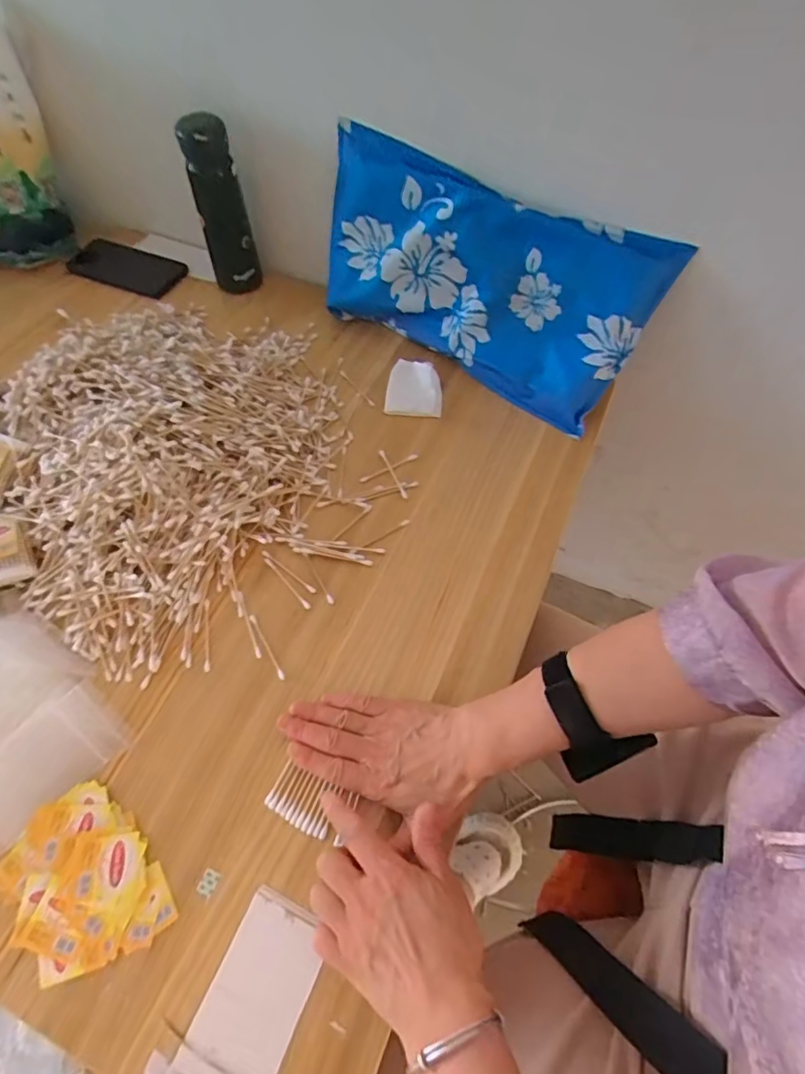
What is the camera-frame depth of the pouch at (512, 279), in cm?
60.9
